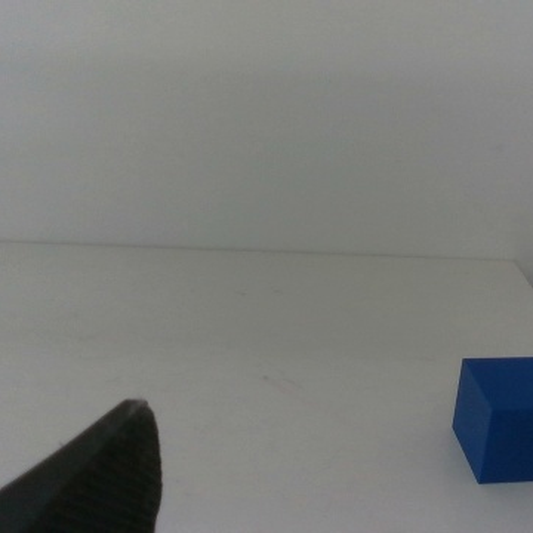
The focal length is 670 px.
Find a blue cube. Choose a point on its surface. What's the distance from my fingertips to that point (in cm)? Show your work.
Where the fingertips would meet: pixel (367, 443), depth ~ 11.9 cm
Blue cube: pixel (517, 419), depth ~ 35.5 cm
Ahead = object depth - fingertip depth = 35.5 - 11.9 = 23.6 cm
Right of the fingertips ~ 9.2 cm
Down from the fingertips ~ 5.0 cm
Distance = sqrt(ahead**2 + right**2 + down**2) = sqrt(23.6**2 + 9.2**2 + 5.0**2) = 25.8 cm
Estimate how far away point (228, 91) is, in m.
0.605
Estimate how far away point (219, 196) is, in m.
0.645
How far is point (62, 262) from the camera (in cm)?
61.9
